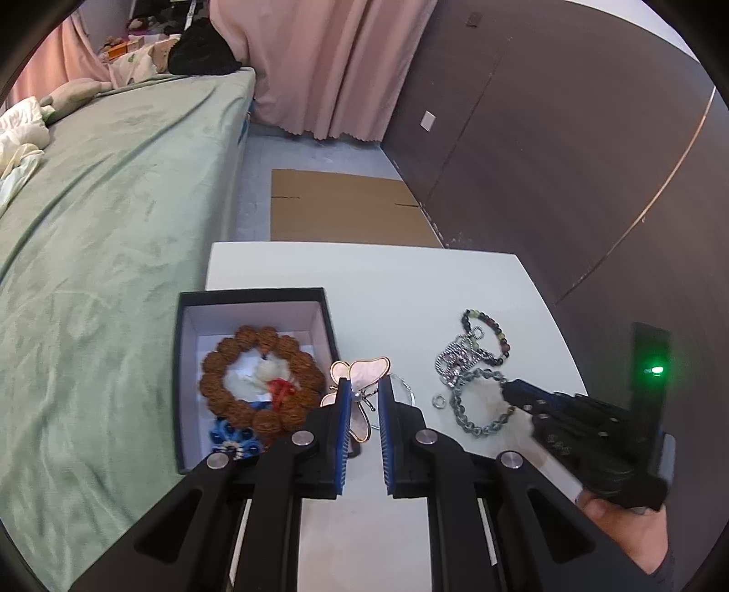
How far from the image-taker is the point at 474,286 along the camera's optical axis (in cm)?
34.4

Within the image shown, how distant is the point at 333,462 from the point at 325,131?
5.424 ft

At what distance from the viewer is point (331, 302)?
26.9cm

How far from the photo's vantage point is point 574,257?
589mm

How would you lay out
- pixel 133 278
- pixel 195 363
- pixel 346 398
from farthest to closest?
pixel 133 278 > pixel 195 363 > pixel 346 398

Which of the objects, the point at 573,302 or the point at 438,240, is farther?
the point at 438,240

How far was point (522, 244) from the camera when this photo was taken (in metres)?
0.76

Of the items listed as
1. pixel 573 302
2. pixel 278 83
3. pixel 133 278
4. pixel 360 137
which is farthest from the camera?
pixel 360 137

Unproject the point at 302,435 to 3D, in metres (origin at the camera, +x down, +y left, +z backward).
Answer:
(0.038, 0.019, -0.080)

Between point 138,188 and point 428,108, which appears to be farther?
point 428,108

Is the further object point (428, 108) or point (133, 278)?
point (428, 108)

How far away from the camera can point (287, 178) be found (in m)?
1.14

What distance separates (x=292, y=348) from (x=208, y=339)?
0.239 ft

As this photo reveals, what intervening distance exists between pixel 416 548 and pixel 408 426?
0.16 meters

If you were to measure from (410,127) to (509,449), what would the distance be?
1513 millimetres

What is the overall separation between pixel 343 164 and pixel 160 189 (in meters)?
1.21

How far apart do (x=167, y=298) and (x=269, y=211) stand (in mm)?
870

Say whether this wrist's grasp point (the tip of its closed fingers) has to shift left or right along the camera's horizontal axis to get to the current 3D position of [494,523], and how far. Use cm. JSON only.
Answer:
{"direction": "right", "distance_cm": 3.4}

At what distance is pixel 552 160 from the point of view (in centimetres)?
58.9

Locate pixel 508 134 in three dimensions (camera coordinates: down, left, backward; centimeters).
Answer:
(-60.2, -48.5, -71.7)

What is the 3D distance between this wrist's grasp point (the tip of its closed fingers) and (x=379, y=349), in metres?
0.12

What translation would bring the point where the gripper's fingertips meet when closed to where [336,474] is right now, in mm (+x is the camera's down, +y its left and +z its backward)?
(10, 8, 62)

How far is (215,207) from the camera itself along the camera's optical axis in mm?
357

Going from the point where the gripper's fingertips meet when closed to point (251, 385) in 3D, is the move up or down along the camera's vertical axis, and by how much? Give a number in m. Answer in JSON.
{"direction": "down", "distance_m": 0.020}

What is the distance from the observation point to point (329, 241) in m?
0.97

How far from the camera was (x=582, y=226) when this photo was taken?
0.55m

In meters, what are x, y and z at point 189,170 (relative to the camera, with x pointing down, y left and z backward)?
(-0.225, 0.279, -0.338)
